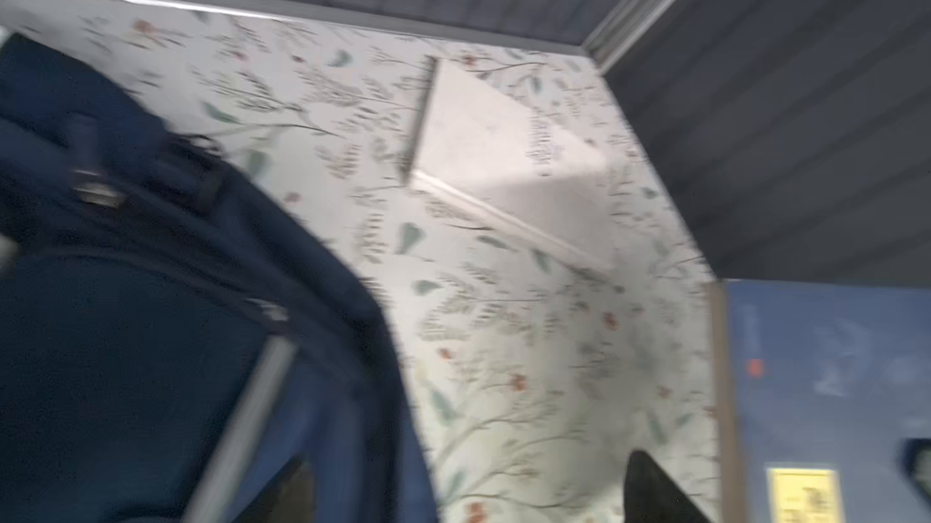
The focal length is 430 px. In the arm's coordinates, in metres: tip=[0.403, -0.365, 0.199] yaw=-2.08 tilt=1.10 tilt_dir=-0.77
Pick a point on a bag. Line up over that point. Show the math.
Bag: pixel (51, 378)
Spot straight below the gripper: (330, 502)
Offset right in the picture ≈ -0.113 m
Offset up in the picture ≈ 0.038 m
Picture right, in the arm's axes = (cos(yaw), sin(yaw)) = (cos(-2.08), sin(-2.08)) = (-0.487, -0.873)
Picture up, in the arm's axes = (-sin(yaw), cos(yaw)) = (0.873, -0.487)
Move = offset right × picture right + offset up × picture up = -0.113 × (-0.487, -0.873) + 0.038 × (0.873, -0.487) = (0.088, 0.080) m
New position = tip + move = (0.403, -0.365) + (0.088, 0.080) = (0.491, -0.285) m
Length of the move = √(0.088² + 0.080²) = 0.119 m
Lined up to begin with (within 0.02 m)? 0.119 ≥ 0.02, so no
